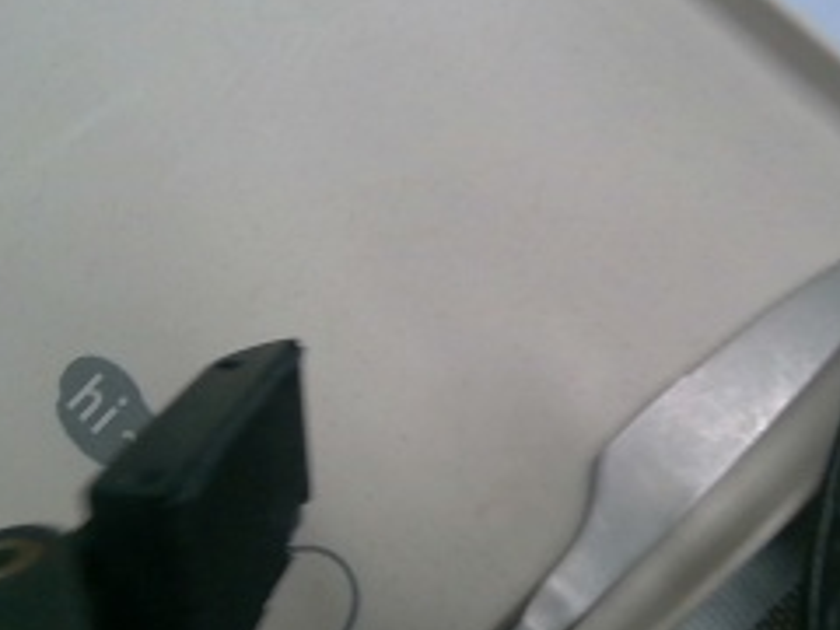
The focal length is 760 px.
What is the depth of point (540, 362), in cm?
17.1
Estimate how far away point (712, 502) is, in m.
0.159
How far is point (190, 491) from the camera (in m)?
0.067
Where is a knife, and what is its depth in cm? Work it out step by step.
Position in the image: (680, 442)
Opposite edges: (608, 444), (680, 516)
Apparent span = √((680 - 608)² + (516 - 444)²) = 102 px
Physical span ≈ 2.1 cm
Depth = focal length × physical span / apparent span = 760 × 2.1 / 102 = 15.6 cm
